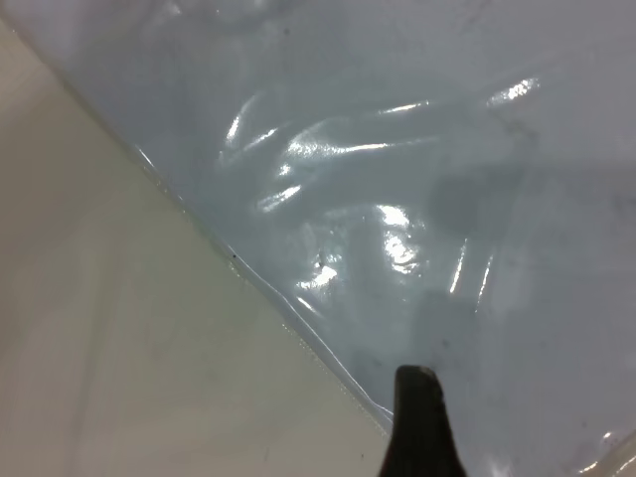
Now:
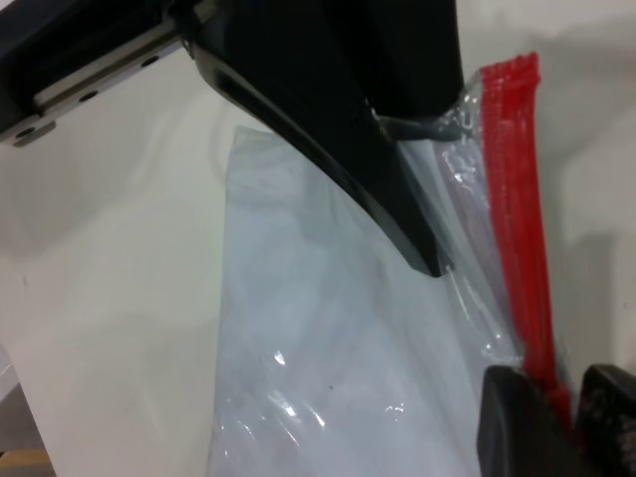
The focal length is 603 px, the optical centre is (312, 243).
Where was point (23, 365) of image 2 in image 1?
out of view
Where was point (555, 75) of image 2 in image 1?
out of view
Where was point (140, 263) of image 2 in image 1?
out of view
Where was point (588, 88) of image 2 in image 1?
out of view
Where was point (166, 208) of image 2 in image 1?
out of view
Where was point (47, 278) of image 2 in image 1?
out of view
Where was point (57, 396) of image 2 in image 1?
out of view
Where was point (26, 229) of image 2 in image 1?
out of view
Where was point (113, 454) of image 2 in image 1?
out of view
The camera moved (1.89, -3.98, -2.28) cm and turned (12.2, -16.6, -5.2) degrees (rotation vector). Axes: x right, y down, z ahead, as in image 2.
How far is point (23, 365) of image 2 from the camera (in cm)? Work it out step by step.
Match in image 1: out of view, so can't triangulate
Estimated depth ≈ 38.6 cm
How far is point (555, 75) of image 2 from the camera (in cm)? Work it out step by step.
Match in image 1: out of view, so can't triangulate
Estimated depth ≈ 26.8 cm
